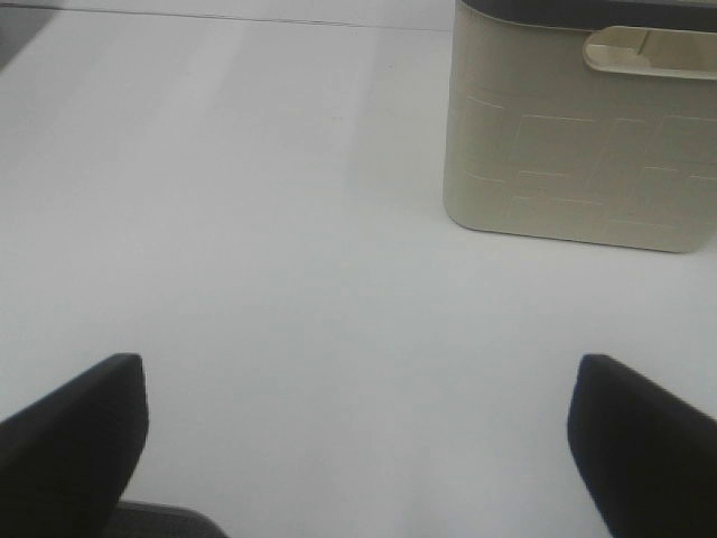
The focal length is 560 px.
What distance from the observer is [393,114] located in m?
0.571

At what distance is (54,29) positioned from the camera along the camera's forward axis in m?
0.682

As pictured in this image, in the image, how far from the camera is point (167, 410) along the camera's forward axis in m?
0.365

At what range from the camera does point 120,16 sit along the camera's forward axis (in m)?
0.703

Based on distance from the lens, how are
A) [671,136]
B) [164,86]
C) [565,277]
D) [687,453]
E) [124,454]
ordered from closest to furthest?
[687,453] < [124,454] < [671,136] < [565,277] < [164,86]

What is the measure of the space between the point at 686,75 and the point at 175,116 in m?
0.448

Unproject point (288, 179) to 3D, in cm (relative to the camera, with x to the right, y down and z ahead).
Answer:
(-6.4, -6.3, 50.8)

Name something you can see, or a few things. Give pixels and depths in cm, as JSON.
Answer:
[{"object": "beige bin", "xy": [577, 135], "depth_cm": 37.0}]

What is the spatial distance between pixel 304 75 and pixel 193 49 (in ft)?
0.462

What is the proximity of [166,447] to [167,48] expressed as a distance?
18.85 inches

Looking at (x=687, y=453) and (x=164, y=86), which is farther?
(x=164, y=86)

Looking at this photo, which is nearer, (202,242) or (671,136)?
(671,136)

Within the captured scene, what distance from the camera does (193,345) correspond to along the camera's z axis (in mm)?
396

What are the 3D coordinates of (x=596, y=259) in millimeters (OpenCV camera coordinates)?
(188, 8, 445)

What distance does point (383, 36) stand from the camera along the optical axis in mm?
670

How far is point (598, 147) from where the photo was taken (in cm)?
37.4

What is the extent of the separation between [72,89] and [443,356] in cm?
48.6

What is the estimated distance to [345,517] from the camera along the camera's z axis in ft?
1.060
